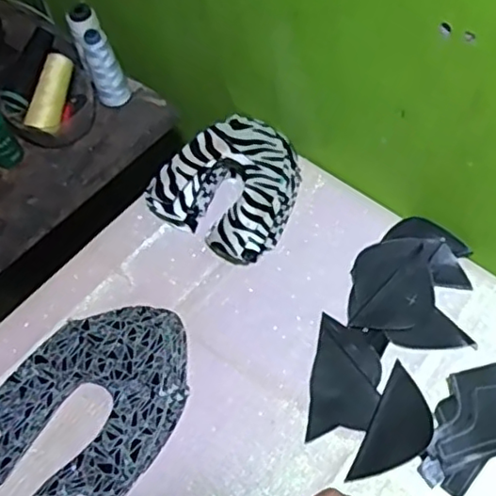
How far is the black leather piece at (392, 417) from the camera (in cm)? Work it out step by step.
Edge pixels: (399, 362), (348, 481)
True size ~ 13.9 cm
Size in pixels = sqrt((399 - 348)**2 + (481 - 362)**2) = 129 px
Focal length ~ 620 px
Distance = focal length * true size / size in pixels = 620 * 13.9 / 129 = 66.8 cm
